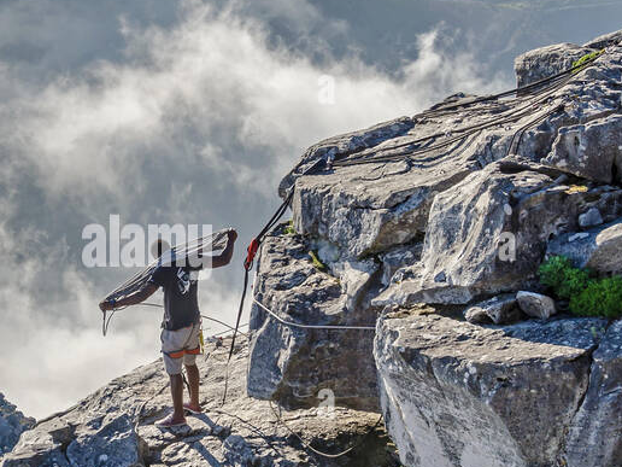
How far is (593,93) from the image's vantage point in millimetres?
23309

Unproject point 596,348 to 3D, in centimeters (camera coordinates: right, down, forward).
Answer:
(493, 207, 1737)

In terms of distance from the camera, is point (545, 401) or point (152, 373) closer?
point (545, 401)

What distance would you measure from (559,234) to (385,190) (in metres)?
6.08

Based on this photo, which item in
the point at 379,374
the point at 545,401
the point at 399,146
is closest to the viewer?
the point at 545,401

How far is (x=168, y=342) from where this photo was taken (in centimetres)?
2319

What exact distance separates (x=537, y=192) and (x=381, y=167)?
7.86m

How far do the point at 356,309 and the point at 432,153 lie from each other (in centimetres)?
577

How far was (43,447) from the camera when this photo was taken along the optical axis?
21.9 metres

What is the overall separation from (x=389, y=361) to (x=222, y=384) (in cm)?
1056

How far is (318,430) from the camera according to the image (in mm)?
24027

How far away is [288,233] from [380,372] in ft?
29.3

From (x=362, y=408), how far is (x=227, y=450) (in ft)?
12.2

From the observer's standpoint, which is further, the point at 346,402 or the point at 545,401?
the point at 346,402

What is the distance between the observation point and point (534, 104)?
26.2 meters

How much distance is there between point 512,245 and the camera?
1949cm

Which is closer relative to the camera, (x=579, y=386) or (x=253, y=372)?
(x=579, y=386)

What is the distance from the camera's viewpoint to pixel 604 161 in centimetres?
2036

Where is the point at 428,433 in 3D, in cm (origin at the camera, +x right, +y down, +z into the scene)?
(233, 409, 1924)

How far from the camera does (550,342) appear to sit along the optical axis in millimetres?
17626

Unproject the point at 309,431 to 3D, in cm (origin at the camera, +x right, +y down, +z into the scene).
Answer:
(-7, 513, 2397)

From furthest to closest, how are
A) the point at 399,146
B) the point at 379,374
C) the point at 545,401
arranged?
the point at 399,146, the point at 379,374, the point at 545,401

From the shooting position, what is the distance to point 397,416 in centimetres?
2075
